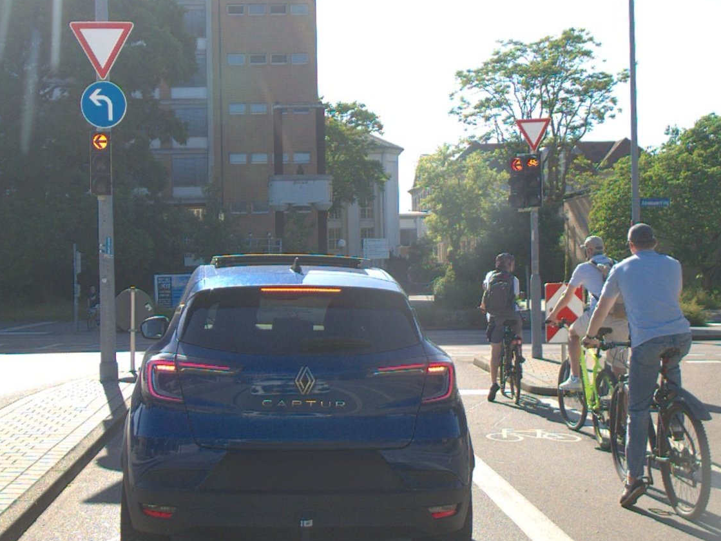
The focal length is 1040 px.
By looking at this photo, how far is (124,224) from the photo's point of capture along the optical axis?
53.6 meters

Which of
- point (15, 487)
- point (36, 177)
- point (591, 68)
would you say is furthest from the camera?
point (591, 68)

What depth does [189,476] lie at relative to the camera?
479 cm

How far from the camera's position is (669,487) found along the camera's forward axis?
7.46 metres

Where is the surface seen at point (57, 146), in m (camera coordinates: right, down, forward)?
(-15.00, -5.87, 50.60)

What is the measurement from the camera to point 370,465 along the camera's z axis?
485 cm

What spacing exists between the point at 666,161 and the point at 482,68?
24.8 metres

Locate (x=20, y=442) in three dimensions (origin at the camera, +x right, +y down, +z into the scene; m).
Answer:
(-2.79, 1.35, 8.39)

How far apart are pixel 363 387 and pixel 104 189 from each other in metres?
51.7

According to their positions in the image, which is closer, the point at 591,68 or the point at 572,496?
the point at 572,496

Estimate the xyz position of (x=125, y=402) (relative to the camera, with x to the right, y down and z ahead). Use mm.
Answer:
(-2591, 1389, 11353)

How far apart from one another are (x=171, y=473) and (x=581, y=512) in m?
3.19

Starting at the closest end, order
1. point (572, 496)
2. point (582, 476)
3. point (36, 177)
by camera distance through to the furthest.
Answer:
point (572, 496)
point (582, 476)
point (36, 177)

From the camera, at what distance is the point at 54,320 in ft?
161

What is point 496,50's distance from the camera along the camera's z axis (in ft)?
223

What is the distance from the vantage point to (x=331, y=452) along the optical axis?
480 centimetres

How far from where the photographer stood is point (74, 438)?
8773mm

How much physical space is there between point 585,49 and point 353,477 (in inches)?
2560

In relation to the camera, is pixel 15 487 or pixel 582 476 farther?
pixel 582 476

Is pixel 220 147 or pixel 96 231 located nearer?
pixel 96 231

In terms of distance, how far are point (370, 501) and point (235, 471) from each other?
0.64 metres

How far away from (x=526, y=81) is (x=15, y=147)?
33.6 meters

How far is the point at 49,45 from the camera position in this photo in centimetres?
5168
